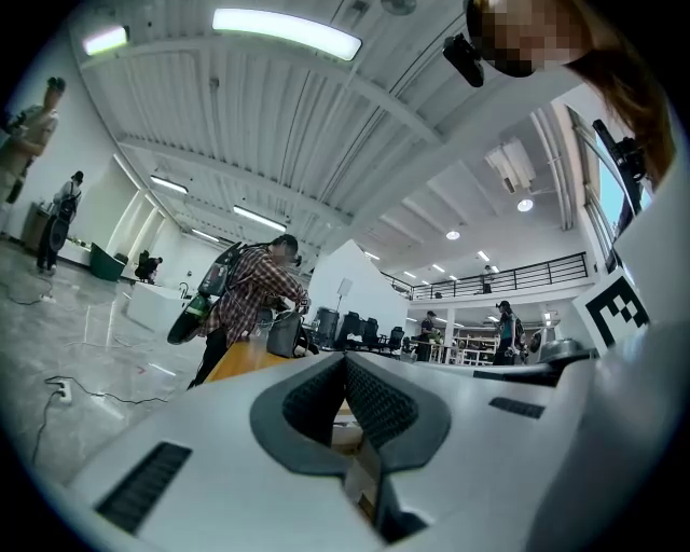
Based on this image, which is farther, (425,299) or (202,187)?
(425,299)

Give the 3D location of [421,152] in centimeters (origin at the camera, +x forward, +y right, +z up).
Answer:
(151.0, 86.3, 139.0)

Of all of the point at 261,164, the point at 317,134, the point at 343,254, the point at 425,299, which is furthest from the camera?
the point at 425,299

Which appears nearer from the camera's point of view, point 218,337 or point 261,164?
point 218,337

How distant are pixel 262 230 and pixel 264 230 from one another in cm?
5.8

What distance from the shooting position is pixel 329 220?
3.027 meters

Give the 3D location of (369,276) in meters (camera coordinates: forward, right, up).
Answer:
(4.856, 0.722, -0.069)

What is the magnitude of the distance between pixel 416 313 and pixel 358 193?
15.557 ft

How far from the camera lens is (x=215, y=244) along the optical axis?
15.581ft

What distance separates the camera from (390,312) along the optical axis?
16.578 feet

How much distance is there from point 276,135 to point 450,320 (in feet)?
20.982

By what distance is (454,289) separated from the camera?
16.219ft

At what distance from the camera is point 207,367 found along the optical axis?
753mm

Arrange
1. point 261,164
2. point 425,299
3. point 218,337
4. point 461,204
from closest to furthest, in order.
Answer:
point 218,337
point 261,164
point 461,204
point 425,299

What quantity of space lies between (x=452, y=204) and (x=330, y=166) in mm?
2430

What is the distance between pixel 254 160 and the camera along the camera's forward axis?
2.069 metres

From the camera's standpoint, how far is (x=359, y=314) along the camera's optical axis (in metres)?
4.474

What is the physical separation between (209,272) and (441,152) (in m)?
2.306

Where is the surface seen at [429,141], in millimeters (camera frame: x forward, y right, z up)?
(1237, 829, 1305)

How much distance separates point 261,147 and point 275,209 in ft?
5.210

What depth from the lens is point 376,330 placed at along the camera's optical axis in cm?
455.7

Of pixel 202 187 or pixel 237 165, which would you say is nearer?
pixel 237 165

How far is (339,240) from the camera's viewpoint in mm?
3576
